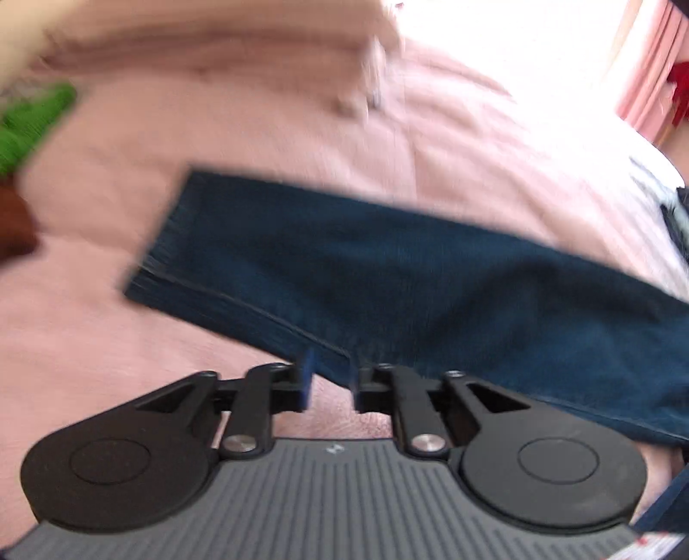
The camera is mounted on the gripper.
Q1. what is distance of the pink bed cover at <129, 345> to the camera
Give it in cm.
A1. 15.7 cm

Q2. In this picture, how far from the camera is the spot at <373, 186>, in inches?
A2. 11.2 in

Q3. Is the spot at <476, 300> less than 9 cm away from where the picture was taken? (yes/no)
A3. No

